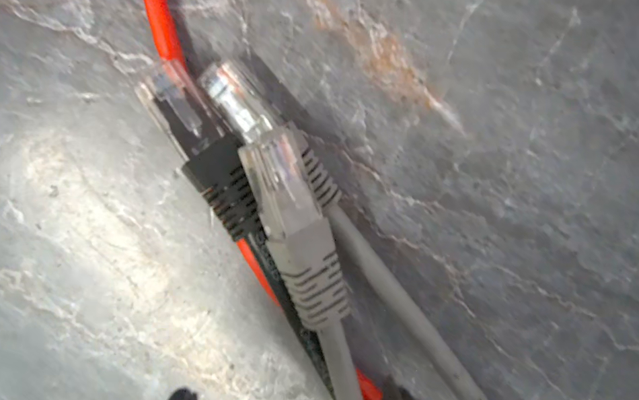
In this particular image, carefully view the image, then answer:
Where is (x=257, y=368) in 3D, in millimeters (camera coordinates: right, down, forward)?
(-18, 43, 131)

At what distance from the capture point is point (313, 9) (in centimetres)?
11.2

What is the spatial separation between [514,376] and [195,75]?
0.114 meters

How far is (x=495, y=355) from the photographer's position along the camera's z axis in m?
0.130

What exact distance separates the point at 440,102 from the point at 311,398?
0.084 meters

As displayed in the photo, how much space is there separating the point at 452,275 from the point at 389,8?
0.067 metres

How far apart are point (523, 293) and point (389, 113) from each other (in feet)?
0.188

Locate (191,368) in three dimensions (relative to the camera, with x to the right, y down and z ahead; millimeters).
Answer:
(-37, 44, 131)

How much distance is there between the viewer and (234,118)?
0.108 m

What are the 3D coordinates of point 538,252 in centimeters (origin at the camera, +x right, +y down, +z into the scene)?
(5.7, 1.2, 12.5)

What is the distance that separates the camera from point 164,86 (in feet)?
0.333

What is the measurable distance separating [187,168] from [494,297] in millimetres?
86

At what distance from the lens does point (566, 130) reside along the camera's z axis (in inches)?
4.66

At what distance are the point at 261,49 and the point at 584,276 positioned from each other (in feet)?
0.330

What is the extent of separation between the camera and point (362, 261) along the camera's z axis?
121 mm

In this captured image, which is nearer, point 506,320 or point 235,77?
point 235,77

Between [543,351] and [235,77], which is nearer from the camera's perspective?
[235,77]

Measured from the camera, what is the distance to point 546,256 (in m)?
0.125

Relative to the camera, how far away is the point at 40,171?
0.392ft

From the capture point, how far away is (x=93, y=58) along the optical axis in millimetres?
113
